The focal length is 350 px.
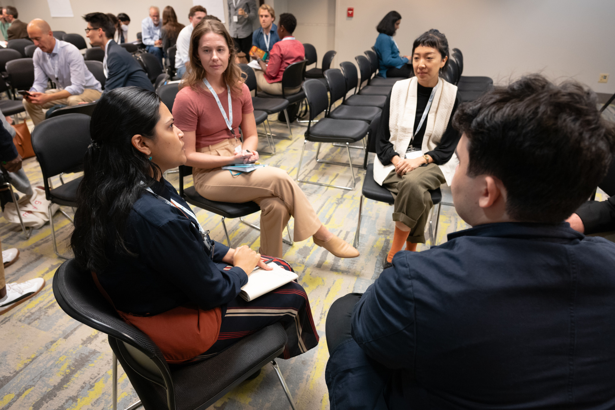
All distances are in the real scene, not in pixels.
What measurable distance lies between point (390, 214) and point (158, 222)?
2224 millimetres

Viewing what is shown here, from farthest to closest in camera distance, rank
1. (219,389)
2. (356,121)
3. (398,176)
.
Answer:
1. (356,121)
2. (398,176)
3. (219,389)

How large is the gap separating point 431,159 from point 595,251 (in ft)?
5.28

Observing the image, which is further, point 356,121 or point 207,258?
point 356,121

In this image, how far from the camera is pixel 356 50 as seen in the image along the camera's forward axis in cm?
740

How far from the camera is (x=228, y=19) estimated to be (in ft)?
24.4

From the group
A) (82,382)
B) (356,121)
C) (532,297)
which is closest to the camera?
(532,297)

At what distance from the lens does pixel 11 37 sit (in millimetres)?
6887

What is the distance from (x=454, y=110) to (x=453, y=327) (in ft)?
6.29

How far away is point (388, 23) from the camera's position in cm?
515

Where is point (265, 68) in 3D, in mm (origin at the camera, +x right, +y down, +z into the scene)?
(-512, -1681, 4320)

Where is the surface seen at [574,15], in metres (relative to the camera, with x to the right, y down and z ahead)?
(4.41, -3.12, 5.80)

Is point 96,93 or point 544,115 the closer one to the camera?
point 544,115

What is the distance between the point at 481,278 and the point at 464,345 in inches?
4.8

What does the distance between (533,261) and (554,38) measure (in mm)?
7271

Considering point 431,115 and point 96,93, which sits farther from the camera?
point 96,93

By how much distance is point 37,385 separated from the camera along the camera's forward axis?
62.6 inches

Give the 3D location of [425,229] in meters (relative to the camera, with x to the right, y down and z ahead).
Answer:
(0.92, 0.19, 2.73)

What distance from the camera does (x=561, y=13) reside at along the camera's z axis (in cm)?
586

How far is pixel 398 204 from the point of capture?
6.73 feet

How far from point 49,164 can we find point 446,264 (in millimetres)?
2389

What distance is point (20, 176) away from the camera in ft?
8.75

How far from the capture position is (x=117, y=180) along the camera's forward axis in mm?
1064
